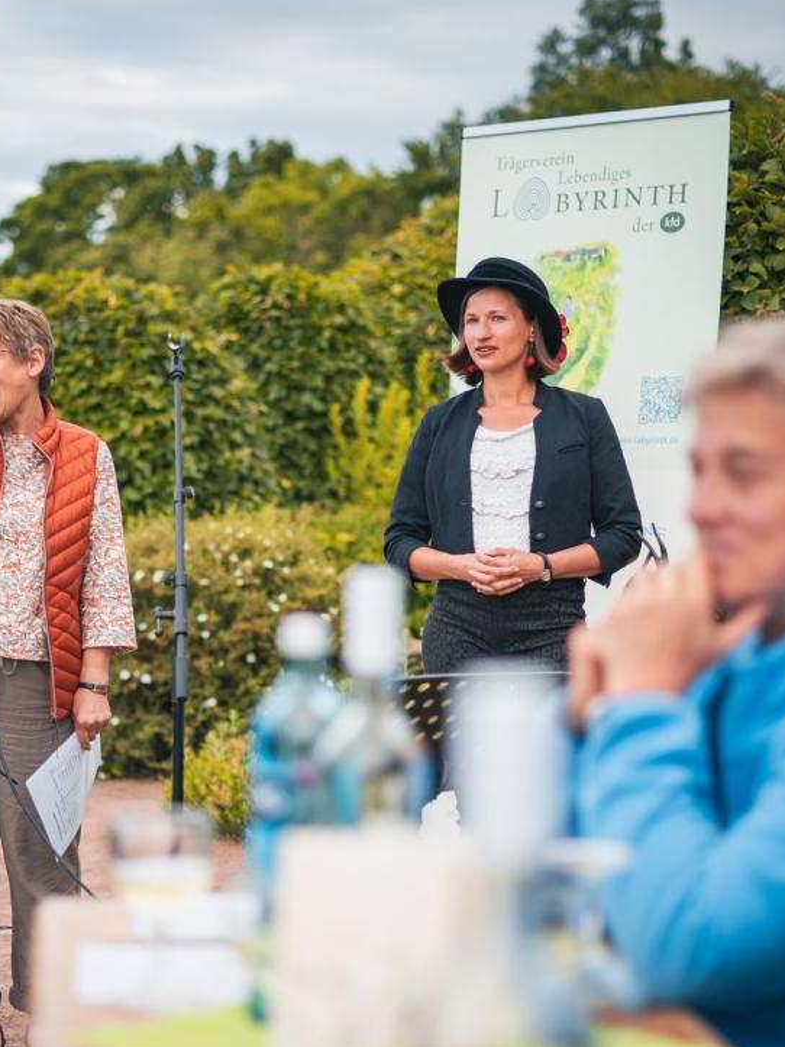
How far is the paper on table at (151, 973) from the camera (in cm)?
171.0
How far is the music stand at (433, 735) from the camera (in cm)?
246.3
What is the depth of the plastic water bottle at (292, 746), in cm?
165.3
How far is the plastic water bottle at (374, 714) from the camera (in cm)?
154.7
